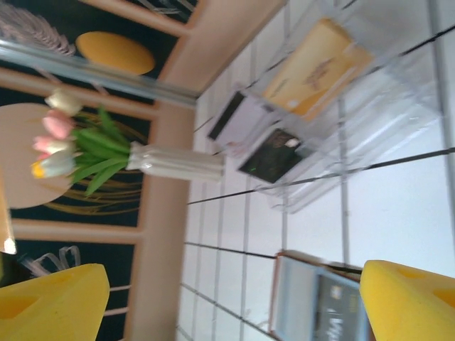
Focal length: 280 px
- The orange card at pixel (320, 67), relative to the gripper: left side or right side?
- Hmm, right.
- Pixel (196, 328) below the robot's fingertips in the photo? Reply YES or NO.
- YES.
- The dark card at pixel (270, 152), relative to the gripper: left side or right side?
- Hmm, right.
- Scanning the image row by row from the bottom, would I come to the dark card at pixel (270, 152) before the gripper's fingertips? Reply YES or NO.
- NO.
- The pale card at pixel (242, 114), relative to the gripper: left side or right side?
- Hmm, right.
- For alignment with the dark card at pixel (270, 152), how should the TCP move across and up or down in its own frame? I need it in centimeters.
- You'd move 4.6cm right and 4.8cm down.
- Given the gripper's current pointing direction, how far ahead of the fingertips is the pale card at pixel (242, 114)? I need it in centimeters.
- 25.0cm along the approach axis.
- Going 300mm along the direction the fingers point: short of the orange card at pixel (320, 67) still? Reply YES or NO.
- NO
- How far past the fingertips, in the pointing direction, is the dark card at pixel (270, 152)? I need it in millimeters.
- Still 226mm.
